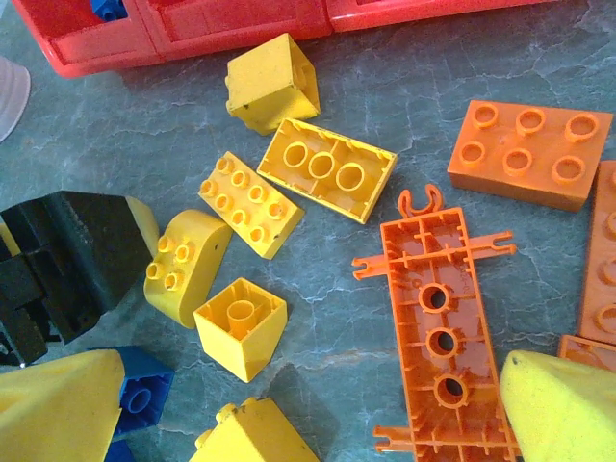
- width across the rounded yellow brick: 3 cm.
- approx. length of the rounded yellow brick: 6 cm.
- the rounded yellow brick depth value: 20 cm.
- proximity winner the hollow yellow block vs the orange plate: The orange plate.
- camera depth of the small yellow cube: 17 cm.
